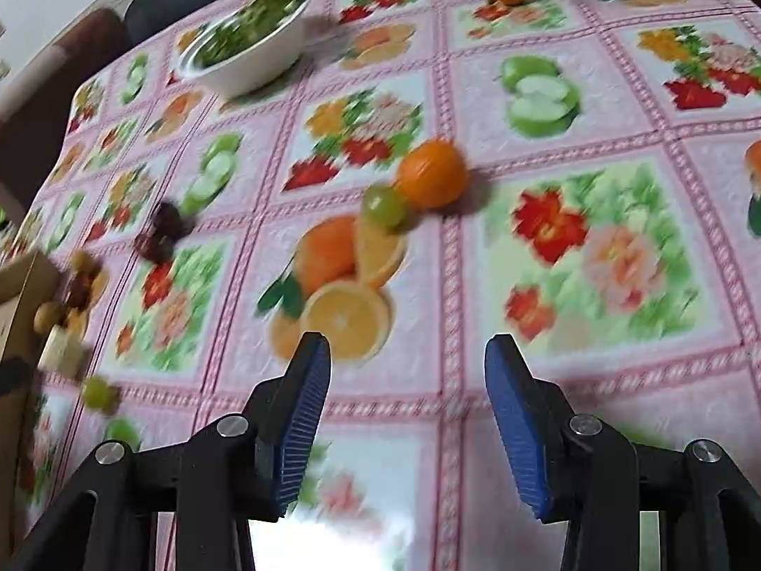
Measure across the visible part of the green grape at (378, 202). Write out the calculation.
True span ≈ 2.4 cm
Edge pixels: (363, 195), (406, 216)
Apparent span = √((406 - 363)² + (216 - 195)²) = 48 px
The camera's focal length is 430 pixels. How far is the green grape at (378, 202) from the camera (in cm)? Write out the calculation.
Distance from the camera = focal length · true span / apparent span = 430 · 2.4 / 48 = 21.5 cm
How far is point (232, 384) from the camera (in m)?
0.190
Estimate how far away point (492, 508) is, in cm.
12.4
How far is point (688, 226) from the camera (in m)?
0.163
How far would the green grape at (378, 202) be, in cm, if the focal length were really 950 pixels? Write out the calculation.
Distance from the camera = focal length · true span / apparent span = 950 · 2.4 / 48 = 47.5 cm
